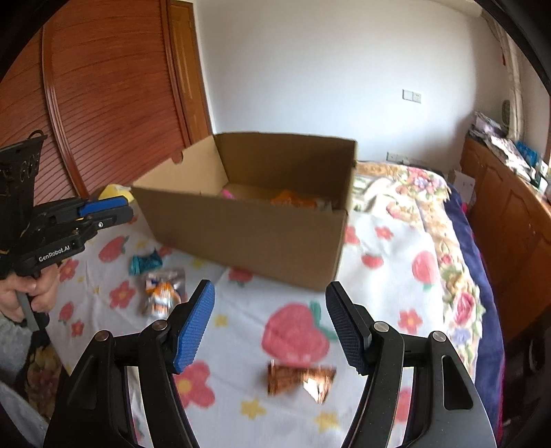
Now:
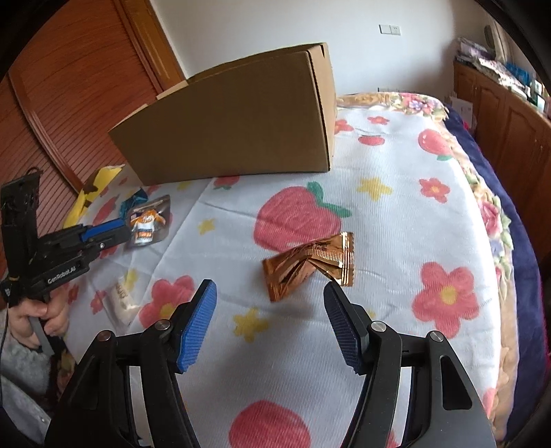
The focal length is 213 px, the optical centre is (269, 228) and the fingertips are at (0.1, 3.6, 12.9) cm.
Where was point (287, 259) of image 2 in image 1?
[287, 374]
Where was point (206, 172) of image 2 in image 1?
[221, 258]
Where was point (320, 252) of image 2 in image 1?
[310, 376]
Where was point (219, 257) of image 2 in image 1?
[230, 353]
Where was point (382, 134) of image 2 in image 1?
[383, 254]
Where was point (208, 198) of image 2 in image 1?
[223, 292]
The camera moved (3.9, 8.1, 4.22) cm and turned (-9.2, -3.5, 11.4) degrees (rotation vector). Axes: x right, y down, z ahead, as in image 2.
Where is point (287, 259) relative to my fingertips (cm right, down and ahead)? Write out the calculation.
Same point in image 1: (287, 374)
Lens distortion: too large to triangulate
Estimated depth ≈ 14.0 cm
Right of the camera = (x - centre x) * depth / focal length = (287 - 269) * 14.0 / 213 = 1.2 cm
Down from the camera = (y - centre y) * depth / focal length = (259 - 228) * 14.0 / 213 = 2.0 cm
From the fingertips = (right, down, depth) - fingertips = (1.2, 2.0, 14.0) - (0.1, 3.6, 12.9) = (1.1, -1.6, 1.1) cm
Is that point where the fingertips would close? maybe
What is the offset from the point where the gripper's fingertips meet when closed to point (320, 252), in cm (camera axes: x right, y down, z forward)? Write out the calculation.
Same point in image 1: (310, 376)
Lens distortion: too large to triangulate
Estimated depth ≈ 12.7 cm
Right of the camera = (x - centre x) * depth / focal length = (320 - 269) * 12.7 / 213 = 3.0 cm
Down from the camera = (y - centre y) * depth / focal length = (252 - 228) * 12.7 / 213 = 1.4 cm
From the fingertips = (right, down, depth) - fingertips = (3.0, 1.4, 12.7) - (0.1, 3.6, 12.9) = (2.9, -2.2, -0.2) cm
Is that point where the fingertips would close? no
